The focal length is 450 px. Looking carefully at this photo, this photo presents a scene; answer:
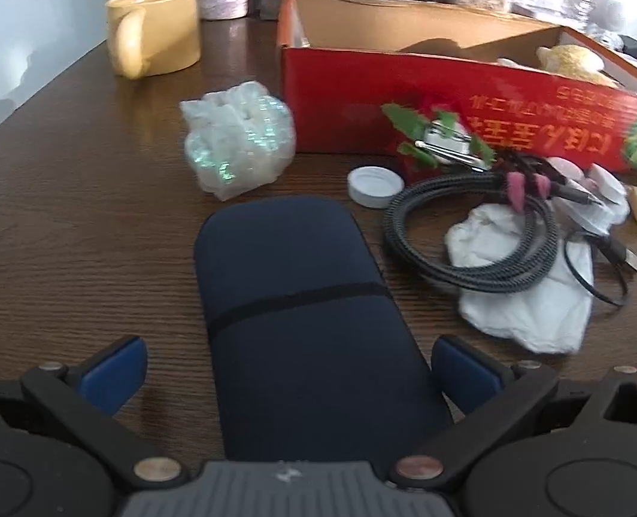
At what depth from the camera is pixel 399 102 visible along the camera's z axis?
25.5 centimetres

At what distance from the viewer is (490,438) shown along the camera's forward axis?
7.0 cm

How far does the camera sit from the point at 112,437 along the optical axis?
0.066m

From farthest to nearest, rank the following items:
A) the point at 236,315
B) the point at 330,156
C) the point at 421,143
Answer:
1. the point at 330,156
2. the point at 421,143
3. the point at 236,315

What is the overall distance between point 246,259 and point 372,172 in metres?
0.109

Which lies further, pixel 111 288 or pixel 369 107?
pixel 369 107

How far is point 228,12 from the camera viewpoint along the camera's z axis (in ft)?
1.884

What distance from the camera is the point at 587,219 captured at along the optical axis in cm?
21.4

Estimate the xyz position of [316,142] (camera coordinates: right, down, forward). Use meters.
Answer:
(-0.001, -0.073, 0.275)

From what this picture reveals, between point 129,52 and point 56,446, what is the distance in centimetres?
35.9

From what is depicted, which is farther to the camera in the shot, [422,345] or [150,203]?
[150,203]

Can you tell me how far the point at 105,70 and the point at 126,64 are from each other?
0.108 m

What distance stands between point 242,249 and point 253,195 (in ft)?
0.245

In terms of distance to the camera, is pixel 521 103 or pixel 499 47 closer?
pixel 521 103

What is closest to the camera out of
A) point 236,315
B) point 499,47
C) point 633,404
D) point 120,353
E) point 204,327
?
point 633,404

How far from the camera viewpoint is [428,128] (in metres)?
0.237

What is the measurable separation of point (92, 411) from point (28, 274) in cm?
15.9

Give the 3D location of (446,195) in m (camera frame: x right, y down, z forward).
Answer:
(0.076, -0.036, 0.255)

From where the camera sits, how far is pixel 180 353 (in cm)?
16.8

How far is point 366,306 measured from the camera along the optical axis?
0.511 ft

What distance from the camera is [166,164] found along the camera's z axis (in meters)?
0.270

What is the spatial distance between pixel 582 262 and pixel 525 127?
0.361 ft

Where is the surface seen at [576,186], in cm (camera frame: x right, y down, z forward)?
(14.6, -3.8, 21.9)
